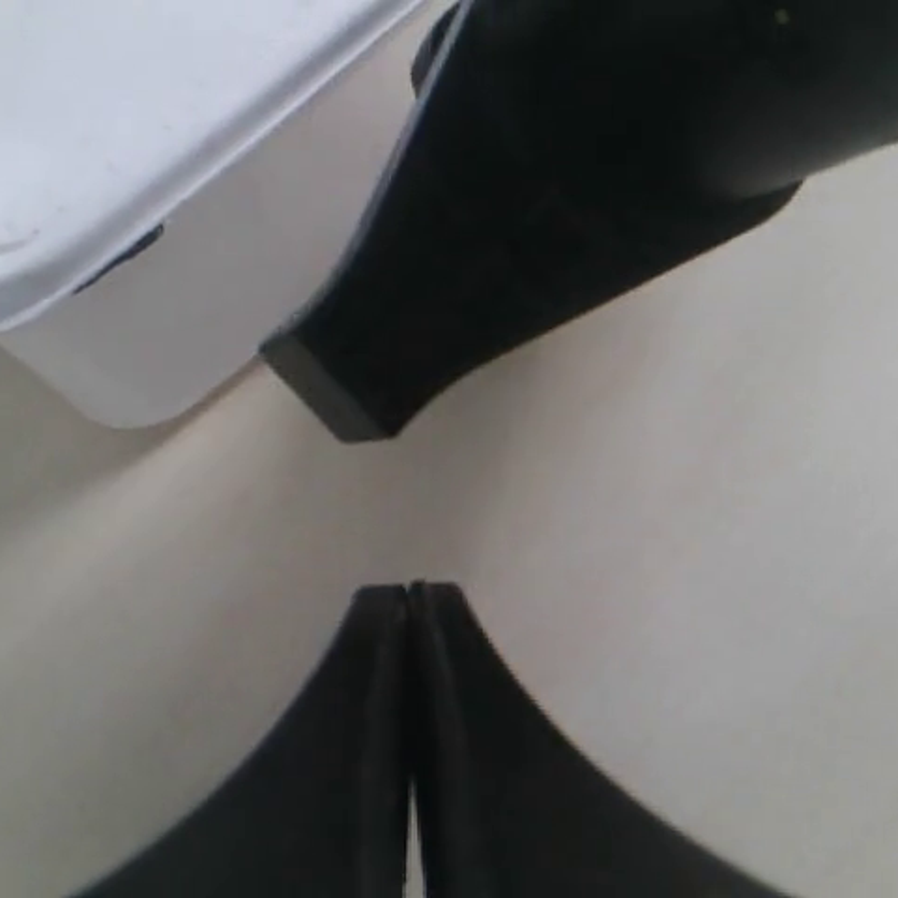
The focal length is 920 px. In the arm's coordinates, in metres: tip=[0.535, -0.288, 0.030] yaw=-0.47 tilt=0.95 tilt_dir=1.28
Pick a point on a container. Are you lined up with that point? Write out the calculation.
Container: at (86, 113)
Where the gripper would land, going straight down: (485, 751)
Error right in the image ≈ -0.073 m
Error up in the image ≈ 0.128 m
Image right, in the arm's axes = (cos(yaw), sin(yaw)) = (cos(-0.47), sin(-0.47)) = (0.892, -0.453)
Image up, in the arm's axes = (-sin(yaw), cos(yaw)) = (0.453, 0.892)
Move = error right × image right + error up × image up = -0.073 × (0.892, -0.453) + 0.128 × (0.453, 0.892) = (-0.007, 0.147) m
New position = tip + move = (0.535, -0.288) + (-0.007, 0.147) = (0.528, -0.141) m
Length of the move = √((-0.007)² + 0.147²) = 0.147 m
Lined up (within 0.02 m)? 0.147 ≥ 0.02, so no
